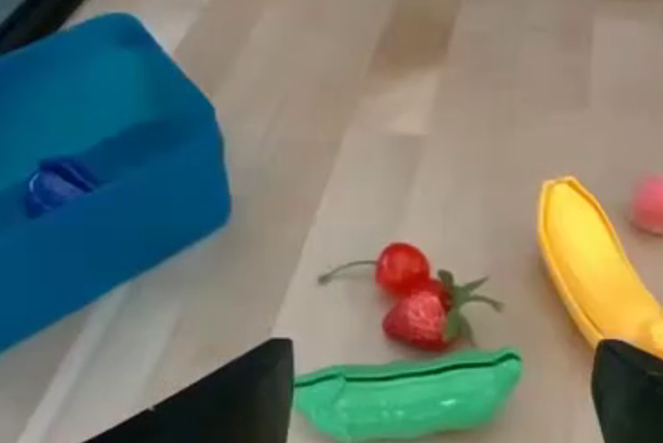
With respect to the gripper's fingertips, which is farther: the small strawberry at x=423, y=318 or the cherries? the cherries
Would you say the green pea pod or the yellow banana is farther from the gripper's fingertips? the yellow banana
